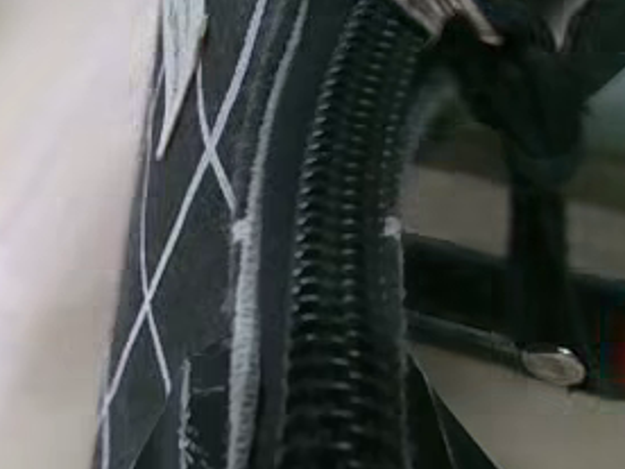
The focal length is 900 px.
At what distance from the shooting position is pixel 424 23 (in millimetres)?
82

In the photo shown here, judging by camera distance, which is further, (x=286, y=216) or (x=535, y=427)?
(x=535, y=427)

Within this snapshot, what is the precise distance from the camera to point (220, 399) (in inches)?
2.65

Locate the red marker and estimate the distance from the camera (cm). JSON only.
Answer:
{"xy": [608, 338], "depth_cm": 15.5}

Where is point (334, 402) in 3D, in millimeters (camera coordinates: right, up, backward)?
(1, -12, -61)

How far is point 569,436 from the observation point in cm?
15.6

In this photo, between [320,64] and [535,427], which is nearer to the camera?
[320,64]

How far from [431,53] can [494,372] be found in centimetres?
9.8

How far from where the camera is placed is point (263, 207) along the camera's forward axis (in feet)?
0.231

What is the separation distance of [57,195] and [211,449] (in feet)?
0.717

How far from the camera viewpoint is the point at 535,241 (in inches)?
6.07

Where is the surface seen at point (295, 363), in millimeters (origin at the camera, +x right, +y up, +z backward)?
(-1, -9, -63)

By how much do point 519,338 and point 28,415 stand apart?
4.53 inches

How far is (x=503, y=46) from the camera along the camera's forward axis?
0.088 meters

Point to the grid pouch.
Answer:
[225,148]

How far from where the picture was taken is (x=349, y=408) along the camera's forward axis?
0.062 metres

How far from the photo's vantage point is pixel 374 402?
62mm
